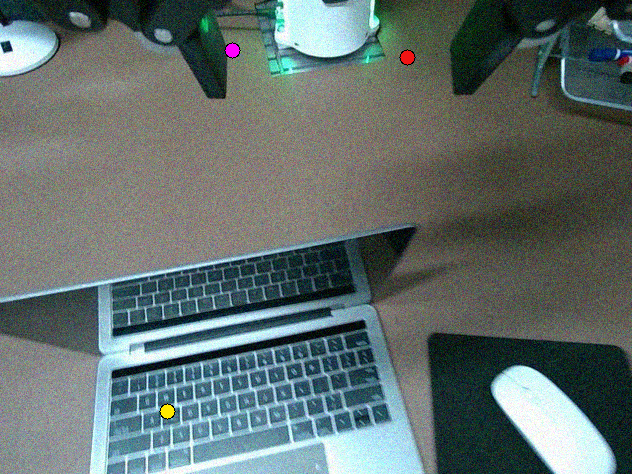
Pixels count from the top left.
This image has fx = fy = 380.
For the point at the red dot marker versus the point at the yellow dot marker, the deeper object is the point at the red dot marker.
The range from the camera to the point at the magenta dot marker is 26.0 inches.
